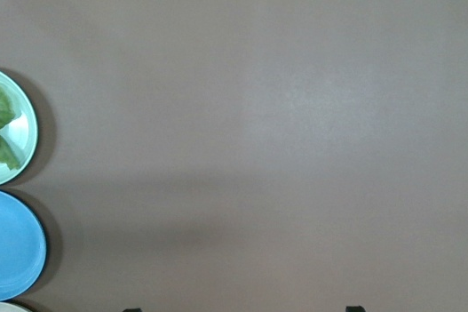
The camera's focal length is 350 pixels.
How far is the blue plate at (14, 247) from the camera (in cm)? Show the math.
Real size: about 17.3 cm
Opposite edges: (14, 197), (14, 296)
Size in pixels = 296 - 197 = 99 px
Distance from the camera = focal length * real size / size in pixels = 350 * 17.3 / 99 = 61.2 cm
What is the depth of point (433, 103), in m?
0.591
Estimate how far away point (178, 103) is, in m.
0.577
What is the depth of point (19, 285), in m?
0.589
